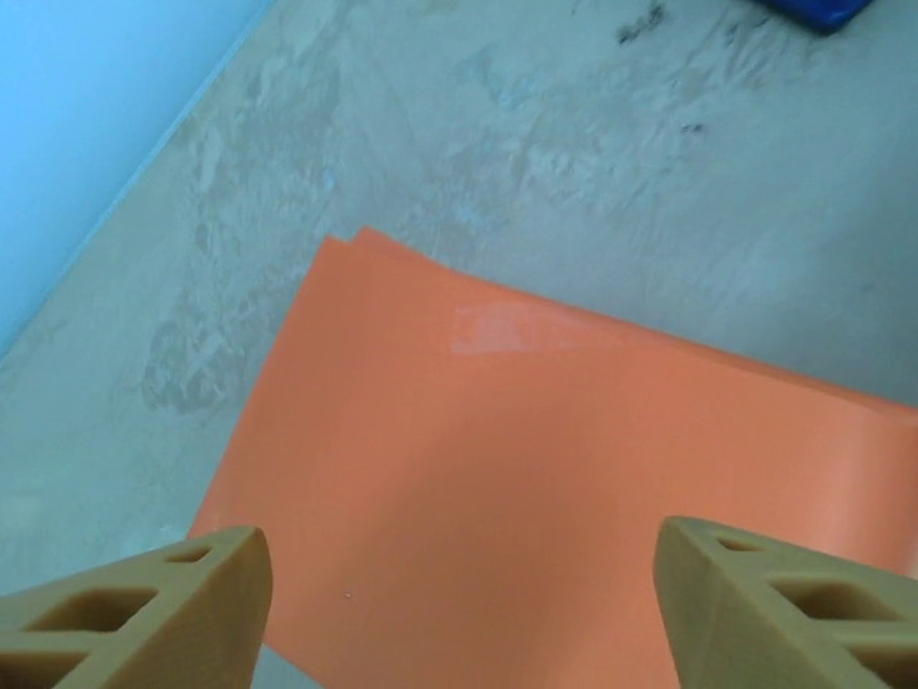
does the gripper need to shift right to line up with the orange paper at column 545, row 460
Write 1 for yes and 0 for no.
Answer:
1
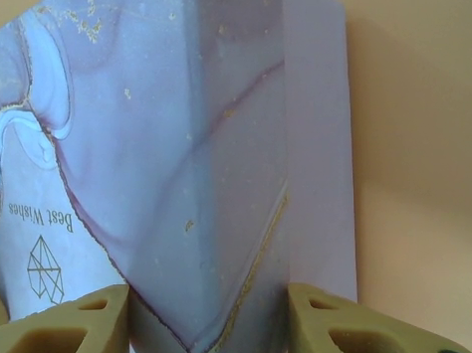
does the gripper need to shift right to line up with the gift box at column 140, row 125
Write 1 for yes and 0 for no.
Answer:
0
